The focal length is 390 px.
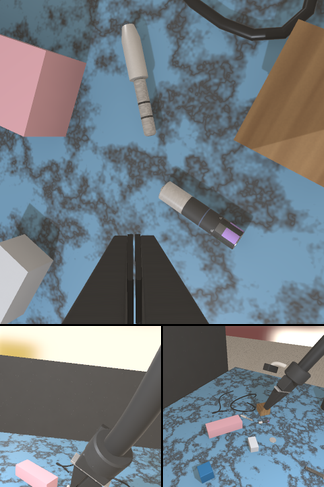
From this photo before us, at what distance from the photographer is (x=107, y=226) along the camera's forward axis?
0.220 metres

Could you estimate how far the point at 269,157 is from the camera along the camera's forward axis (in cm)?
15.5

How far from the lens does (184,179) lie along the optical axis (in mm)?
201

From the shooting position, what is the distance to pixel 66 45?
22.3 cm

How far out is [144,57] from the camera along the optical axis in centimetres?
20.5

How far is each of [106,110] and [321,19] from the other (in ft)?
0.371

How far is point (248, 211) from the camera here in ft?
0.624

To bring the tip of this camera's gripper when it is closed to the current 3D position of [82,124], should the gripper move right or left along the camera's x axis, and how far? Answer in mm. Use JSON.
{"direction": "left", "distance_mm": 37}

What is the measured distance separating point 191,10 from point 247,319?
155mm

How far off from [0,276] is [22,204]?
4.5cm

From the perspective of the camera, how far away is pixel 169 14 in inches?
7.83

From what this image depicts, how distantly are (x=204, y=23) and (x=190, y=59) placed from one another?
18 millimetres

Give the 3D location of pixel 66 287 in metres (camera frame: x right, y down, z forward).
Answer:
(-0.058, 0.076, 0.233)

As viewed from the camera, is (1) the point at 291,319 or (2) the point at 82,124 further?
(2) the point at 82,124

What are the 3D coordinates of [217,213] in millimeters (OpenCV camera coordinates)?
(27, 25, 191)

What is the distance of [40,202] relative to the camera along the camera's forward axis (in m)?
0.237

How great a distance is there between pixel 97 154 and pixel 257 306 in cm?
11.4

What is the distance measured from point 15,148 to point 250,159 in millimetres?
145

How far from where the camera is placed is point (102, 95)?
216mm

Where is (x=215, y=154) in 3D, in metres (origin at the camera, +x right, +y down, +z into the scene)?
(0.026, -0.004, 0.194)

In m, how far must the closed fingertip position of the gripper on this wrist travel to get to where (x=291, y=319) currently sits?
0.099

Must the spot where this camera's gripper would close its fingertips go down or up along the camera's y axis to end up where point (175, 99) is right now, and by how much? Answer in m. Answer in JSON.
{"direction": "up", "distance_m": 0.063}
